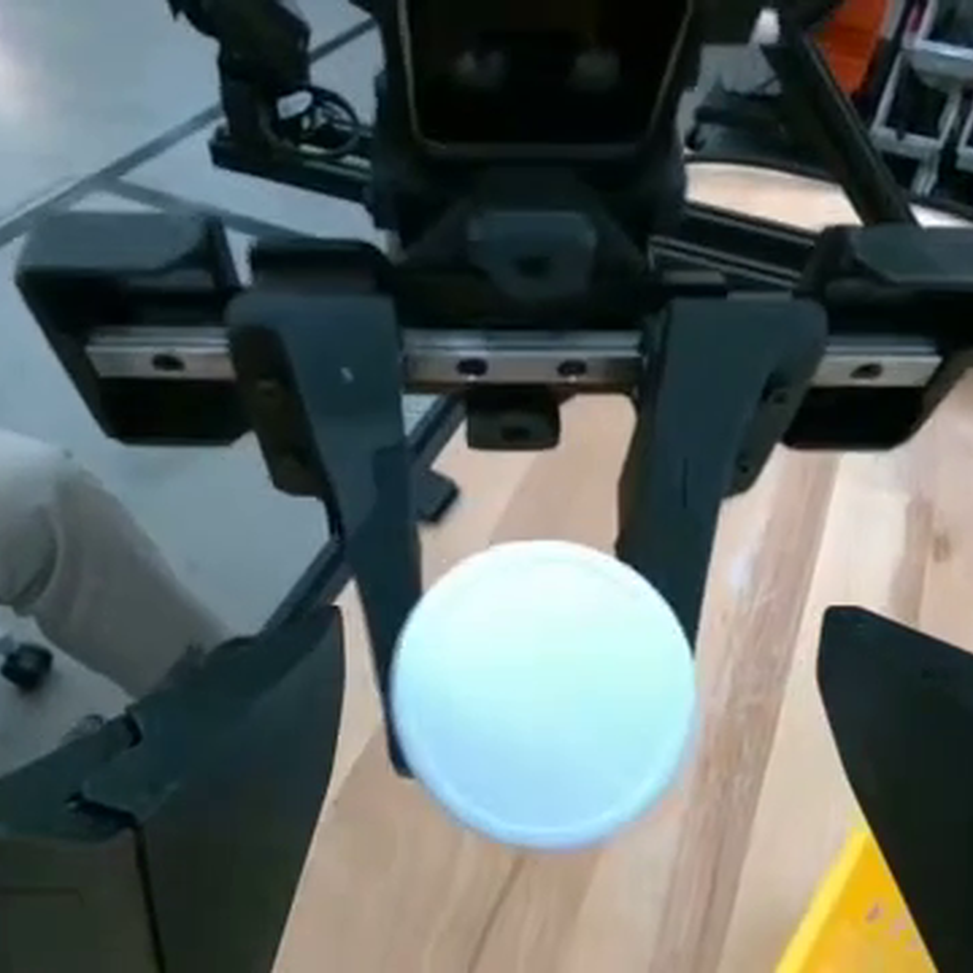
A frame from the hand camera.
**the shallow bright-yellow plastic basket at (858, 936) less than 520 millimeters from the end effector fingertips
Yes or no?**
Yes.

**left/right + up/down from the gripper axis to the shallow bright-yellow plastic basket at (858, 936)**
Right: 98 millimeters; down: 160 millimeters.

